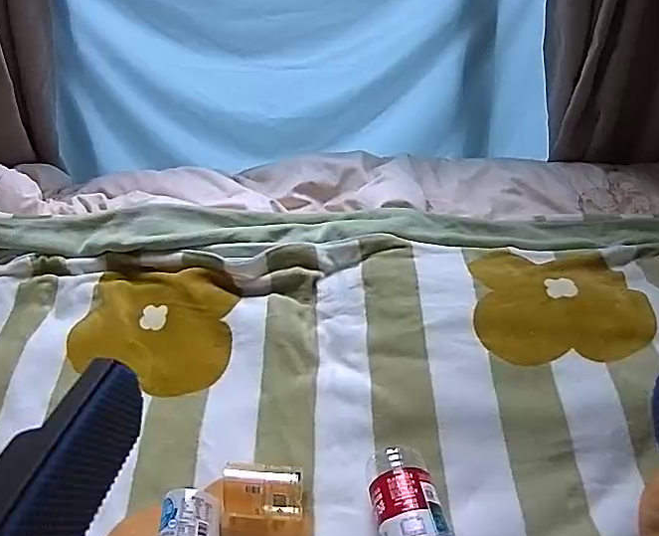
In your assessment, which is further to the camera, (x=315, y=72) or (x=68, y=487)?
(x=315, y=72)

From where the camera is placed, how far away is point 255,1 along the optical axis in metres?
1.11

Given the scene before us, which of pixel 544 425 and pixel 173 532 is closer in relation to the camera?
pixel 173 532

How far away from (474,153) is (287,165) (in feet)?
1.42

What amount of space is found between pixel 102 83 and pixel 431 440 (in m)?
0.99

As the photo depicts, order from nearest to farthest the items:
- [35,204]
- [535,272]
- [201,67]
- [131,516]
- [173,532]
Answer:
[173,532]
[131,516]
[535,272]
[35,204]
[201,67]

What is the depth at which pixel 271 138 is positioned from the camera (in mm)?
1261

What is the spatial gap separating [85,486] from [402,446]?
545mm

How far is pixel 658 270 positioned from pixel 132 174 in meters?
0.90

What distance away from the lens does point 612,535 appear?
534 mm

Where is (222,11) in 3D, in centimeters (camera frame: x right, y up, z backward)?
(-22.2, 49.9, -112.2)

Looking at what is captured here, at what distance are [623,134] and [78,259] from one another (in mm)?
1009

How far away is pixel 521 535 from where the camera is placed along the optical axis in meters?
0.56

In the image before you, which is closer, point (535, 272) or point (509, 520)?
point (509, 520)

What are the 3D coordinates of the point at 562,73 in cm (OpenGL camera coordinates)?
(43.3, 36.0, -104.1)

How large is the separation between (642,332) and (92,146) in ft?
3.73

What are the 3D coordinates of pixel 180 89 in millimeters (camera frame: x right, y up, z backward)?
(-316, 361, -1210)

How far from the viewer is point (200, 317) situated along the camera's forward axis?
2.674ft

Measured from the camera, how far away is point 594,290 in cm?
76.6

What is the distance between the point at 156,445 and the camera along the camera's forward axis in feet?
2.19

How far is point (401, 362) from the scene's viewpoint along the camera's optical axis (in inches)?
28.79

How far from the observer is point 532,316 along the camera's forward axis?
0.75 m

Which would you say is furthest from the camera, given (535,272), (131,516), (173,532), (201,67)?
(201,67)
